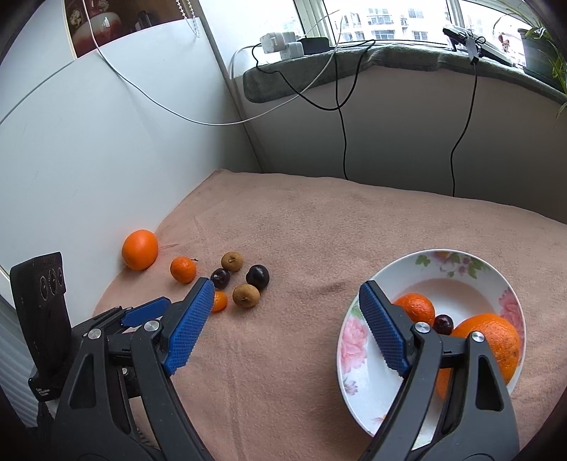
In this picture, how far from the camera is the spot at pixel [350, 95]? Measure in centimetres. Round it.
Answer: about 34 centimetres
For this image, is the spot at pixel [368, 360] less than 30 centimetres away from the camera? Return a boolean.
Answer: true
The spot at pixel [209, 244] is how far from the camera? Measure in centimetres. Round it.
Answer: about 32 centimetres
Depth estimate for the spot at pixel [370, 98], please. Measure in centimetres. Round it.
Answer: about 32 centimetres
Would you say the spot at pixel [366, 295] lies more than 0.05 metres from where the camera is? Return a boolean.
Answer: true
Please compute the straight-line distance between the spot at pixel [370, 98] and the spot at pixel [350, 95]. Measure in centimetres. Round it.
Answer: about 4 centimetres
